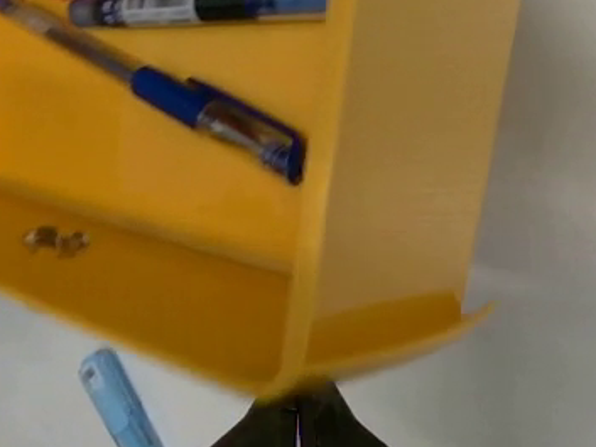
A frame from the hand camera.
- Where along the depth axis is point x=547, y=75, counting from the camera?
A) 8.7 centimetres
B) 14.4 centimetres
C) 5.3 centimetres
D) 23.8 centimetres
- D
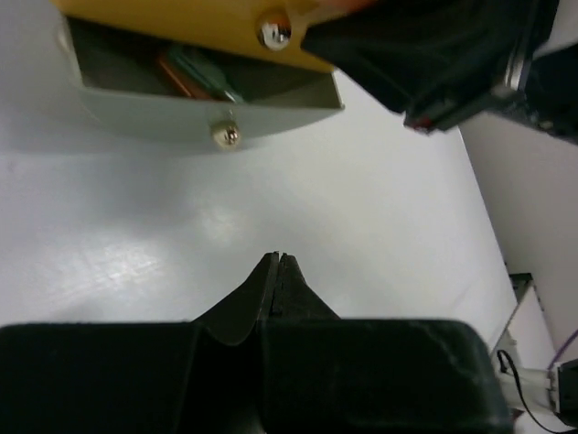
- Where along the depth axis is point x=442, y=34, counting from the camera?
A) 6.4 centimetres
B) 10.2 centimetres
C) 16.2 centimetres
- C
